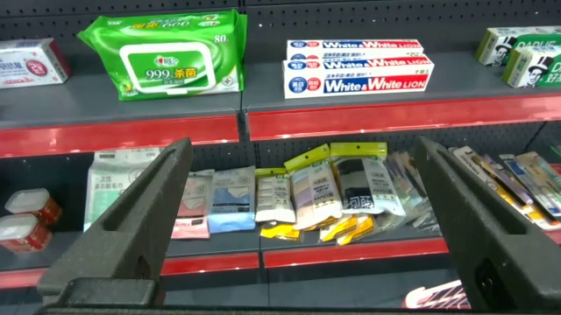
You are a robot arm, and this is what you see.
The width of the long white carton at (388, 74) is 1.7 in.
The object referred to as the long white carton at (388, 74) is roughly 7.9 in long.
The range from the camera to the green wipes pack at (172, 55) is 14.4 in.
